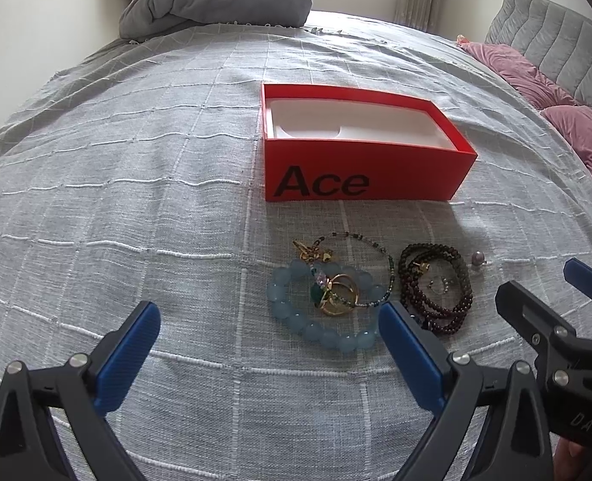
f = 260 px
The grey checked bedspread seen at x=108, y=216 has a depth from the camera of 0.178 m.
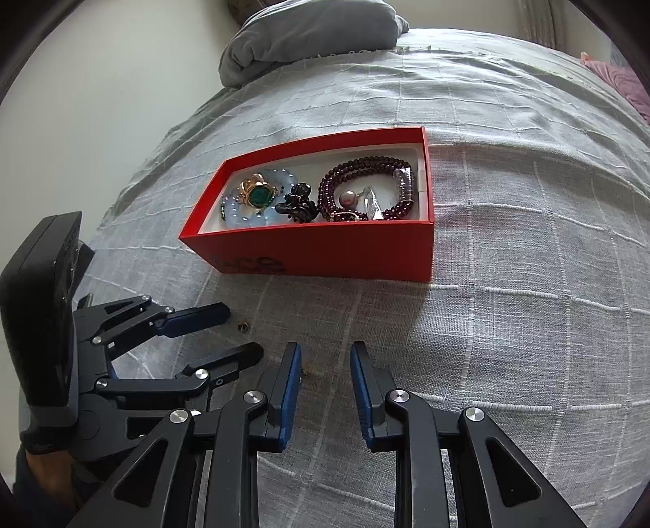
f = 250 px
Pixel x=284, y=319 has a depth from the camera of 0.170 m.
